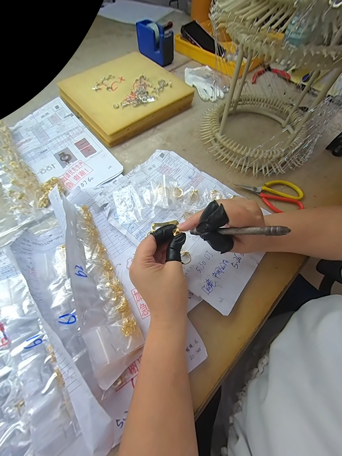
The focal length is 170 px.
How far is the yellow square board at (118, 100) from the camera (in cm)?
45.6
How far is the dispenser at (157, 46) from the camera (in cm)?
54.6
